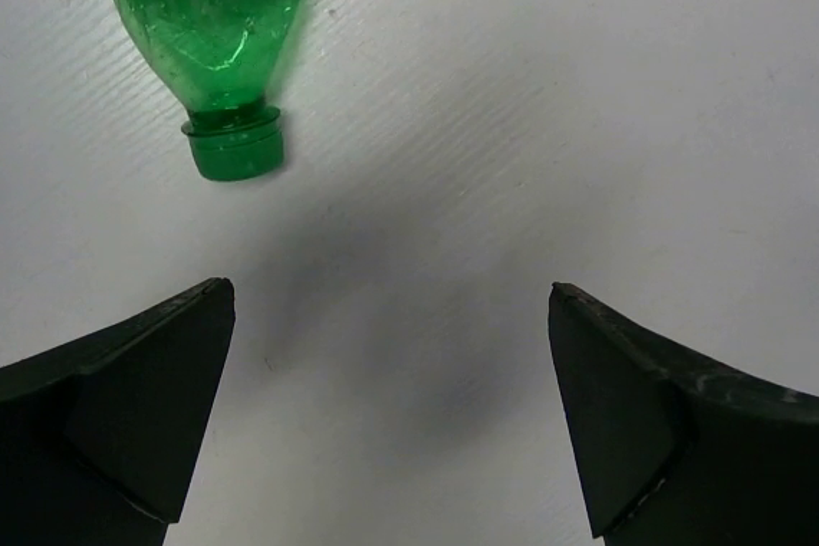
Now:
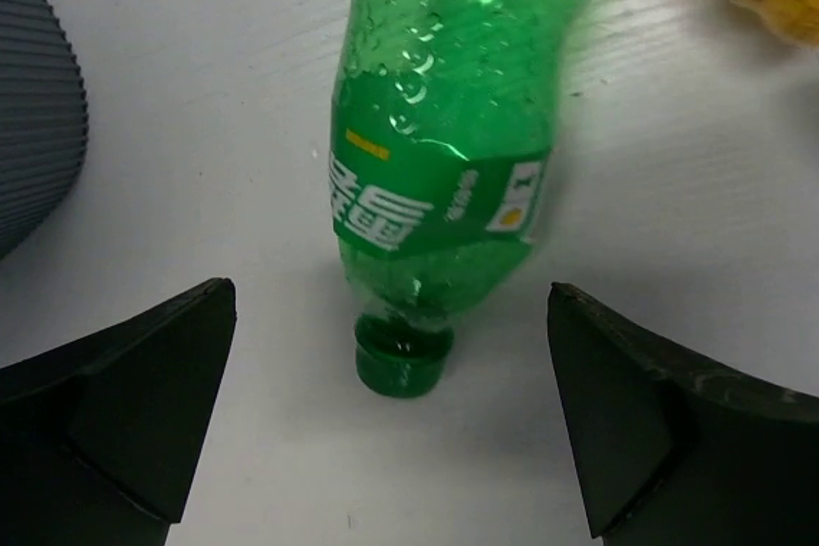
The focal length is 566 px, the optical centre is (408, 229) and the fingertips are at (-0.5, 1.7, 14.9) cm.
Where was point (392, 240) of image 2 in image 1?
out of view
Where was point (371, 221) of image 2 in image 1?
out of view
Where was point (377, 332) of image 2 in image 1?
[205, 124]
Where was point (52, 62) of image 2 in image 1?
out of view
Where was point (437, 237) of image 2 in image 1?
out of view
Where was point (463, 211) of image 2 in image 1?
out of view
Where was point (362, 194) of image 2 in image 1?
out of view
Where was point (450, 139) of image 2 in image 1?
out of view
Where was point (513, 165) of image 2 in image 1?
out of view
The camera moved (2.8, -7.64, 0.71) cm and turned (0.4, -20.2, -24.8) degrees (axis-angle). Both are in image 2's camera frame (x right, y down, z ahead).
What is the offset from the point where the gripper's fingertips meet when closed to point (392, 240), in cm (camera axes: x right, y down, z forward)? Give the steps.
In image 1: out of view, so can't triangulate
Depth: about 13.7 cm
Right of the camera = (x - centre x) * depth / focal length = (392 - 408) * 13.7 / 566 = -0.4 cm
Down from the camera = (y - centre y) * depth / focal length = (240 - 229) * 13.7 / 566 = 0.3 cm
From the fingertips = (right, down, depth) - fingertips = (-0.4, 0.3, 13.7) - (-0.5, 1.7, 14.9) = (0.1, -1.4, -1.2) cm
Between the fingers? no
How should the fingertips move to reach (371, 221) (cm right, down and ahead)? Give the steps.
In image 1: out of view, so can't triangulate
Depth: about 13.6 cm
Right of the camera = (x - centre x) * depth / focal length = (371 - 408) * 13.6 / 566 = -0.9 cm
Down from the camera = (y - centre y) * depth / focal length = (221 - 229) * 13.6 / 566 = -0.2 cm
From the fingertips = (right, down, depth) - fingertips = (-0.9, -0.2, 13.6) - (-0.5, 1.7, 14.9) = (-0.4, -1.9, -1.3) cm
Between the fingers? no
